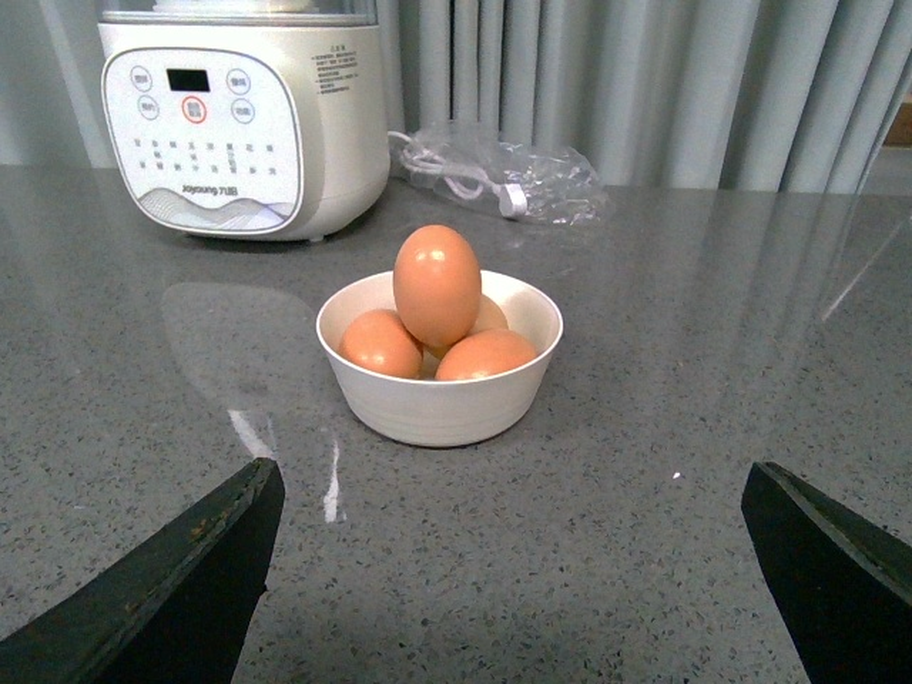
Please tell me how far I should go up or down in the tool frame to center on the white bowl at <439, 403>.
Down 2.8 inches.
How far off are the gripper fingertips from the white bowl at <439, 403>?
5.5 inches.
